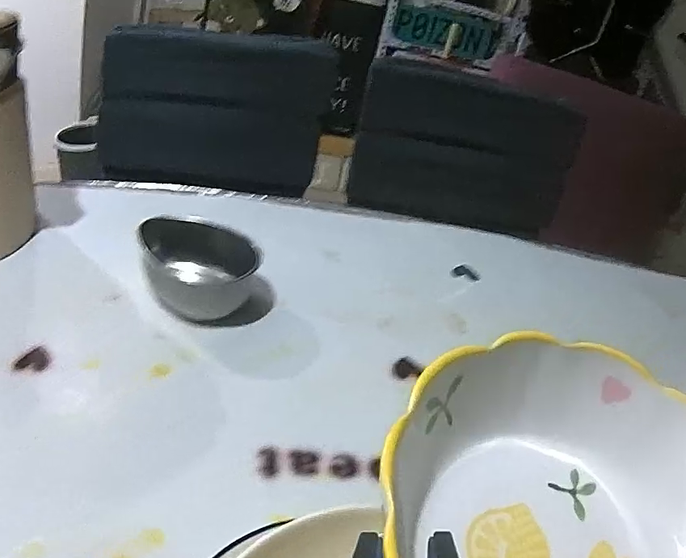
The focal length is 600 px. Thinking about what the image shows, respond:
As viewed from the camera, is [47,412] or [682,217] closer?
[47,412]

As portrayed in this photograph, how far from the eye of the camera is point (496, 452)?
19.6 centimetres

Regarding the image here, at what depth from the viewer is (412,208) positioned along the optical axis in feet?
3.476

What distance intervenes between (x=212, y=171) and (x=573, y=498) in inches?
36.33

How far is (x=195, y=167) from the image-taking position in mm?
1018

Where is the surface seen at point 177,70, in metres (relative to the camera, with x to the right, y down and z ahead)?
(-0.271, -0.347, 0.925)

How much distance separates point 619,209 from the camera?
6.676ft

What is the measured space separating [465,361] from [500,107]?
2.835 feet

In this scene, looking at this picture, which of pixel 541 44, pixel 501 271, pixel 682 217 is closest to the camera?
pixel 501 271

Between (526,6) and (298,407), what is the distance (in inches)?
72.99

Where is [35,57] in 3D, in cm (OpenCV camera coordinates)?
(-111.9, -85.9, 190.5)

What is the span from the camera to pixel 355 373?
463mm

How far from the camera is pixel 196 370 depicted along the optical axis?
438mm

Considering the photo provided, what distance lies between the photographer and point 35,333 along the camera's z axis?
439mm

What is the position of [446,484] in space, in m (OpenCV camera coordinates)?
(0.032, 0.064, 0.180)

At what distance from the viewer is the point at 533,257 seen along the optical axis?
677 millimetres

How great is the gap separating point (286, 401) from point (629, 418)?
27.1 centimetres

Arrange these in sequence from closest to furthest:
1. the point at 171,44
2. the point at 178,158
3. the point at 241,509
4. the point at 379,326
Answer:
the point at 241,509, the point at 379,326, the point at 171,44, the point at 178,158

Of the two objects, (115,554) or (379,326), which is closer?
(115,554)

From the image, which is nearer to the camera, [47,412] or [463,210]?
[47,412]

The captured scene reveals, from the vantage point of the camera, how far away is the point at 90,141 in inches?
75.34

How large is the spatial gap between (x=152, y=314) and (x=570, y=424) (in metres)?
0.368

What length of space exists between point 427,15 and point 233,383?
1.817 m
